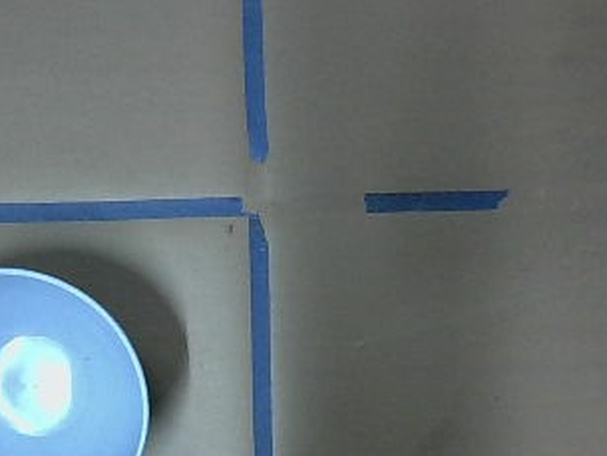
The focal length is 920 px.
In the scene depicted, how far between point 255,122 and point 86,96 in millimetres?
86

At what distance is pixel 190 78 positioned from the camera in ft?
1.532

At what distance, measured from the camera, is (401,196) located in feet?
1.555

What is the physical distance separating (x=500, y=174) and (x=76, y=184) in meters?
0.216

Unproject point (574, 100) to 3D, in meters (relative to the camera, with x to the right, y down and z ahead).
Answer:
(0.136, -0.064, 0.473)

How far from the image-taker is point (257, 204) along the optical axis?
0.472 metres

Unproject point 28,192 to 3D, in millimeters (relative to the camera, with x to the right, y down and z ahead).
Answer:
(-140, -18, 469)

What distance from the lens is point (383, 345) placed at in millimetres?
479

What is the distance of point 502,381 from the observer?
0.482 metres

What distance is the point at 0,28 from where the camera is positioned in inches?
18.19

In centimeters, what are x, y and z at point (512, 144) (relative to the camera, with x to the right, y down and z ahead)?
(10.6, -4.2, 47.4)

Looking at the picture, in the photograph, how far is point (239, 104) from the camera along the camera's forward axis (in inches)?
18.44

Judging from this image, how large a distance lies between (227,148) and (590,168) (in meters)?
0.184

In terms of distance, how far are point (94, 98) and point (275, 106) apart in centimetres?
9.1

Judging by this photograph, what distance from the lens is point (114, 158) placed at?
0.469 meters

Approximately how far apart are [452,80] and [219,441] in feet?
0.727

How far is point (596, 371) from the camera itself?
48.3cm

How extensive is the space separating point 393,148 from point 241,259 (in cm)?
9.6
